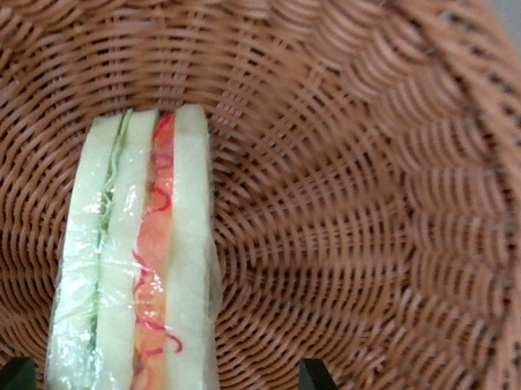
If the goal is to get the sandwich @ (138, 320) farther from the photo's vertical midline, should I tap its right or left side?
right
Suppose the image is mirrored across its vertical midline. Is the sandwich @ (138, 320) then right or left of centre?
right
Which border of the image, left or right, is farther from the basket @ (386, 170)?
left
